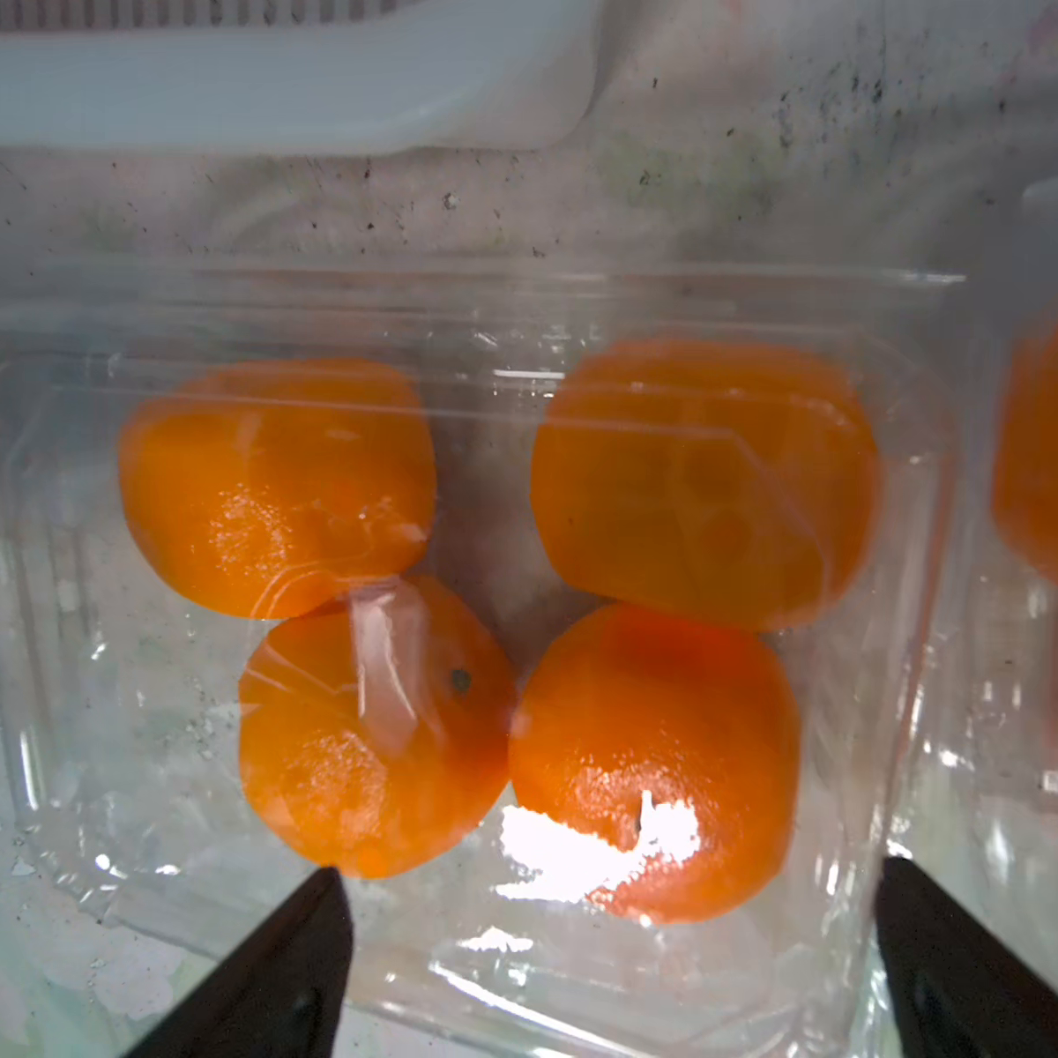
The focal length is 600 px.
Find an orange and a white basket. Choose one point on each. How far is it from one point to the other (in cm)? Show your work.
Orange: pixel (280, 460), depth ≈ 13.4 cm
White basket: pixel (122, 75), depth ≈ 8.8 cm
Difference in the image plane ≈ 4.7 cm
Depth difference = 13.4 - 8.8 = 4.6 cm
Total distance = sqrt(difference in the image plane^2 + depth difference^2) = sqrt(4.7^2 + 4.6^2) = 6.6 cm
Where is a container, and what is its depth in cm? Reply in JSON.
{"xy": [497, 967], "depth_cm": 22.4}
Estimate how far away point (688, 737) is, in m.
0.13
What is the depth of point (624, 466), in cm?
12.3
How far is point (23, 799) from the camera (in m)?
0.28
